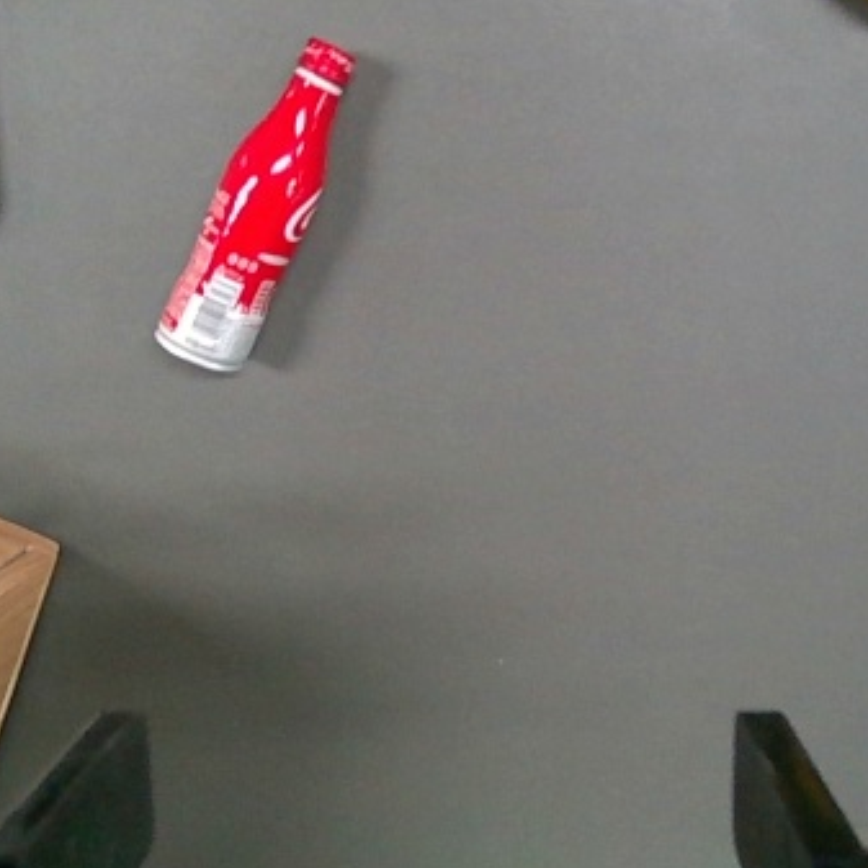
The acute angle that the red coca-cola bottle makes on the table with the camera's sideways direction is 63°.
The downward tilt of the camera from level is 75°.
